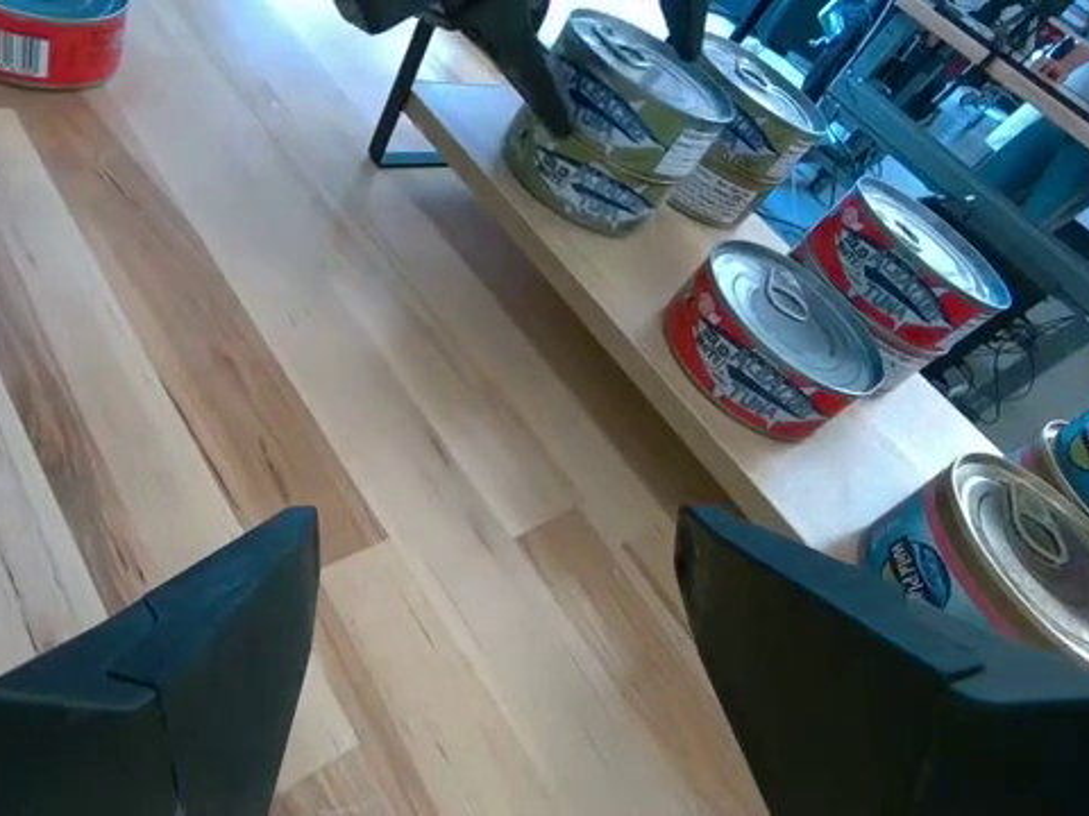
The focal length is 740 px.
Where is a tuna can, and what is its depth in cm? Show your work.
Location: (647, 105)
Edges: (557, 45), (705, 151)
Size in the image = √((705 - 557)² + (151 - 45)²) = 182 px
Physical size ≈ 7.7 cm
Distance from the camera = focal length · physical size / size in the image = 740 · 7.7 / 182 = 31.3 cm
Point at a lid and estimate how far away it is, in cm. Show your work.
Location: (790, 307)
Edges: (723, 242), (869, 388)
Size in the image = √((869 - 723)² + (388 - 242)²) = 206 px
Physical size ≈ 8.3 cm
Distance from the camera = focal length · physical size / size in the image = 740 · 8.3 / 206 = 29.8 cm
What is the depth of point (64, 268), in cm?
25.7
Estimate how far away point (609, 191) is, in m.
0.322
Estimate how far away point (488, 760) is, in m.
0.210
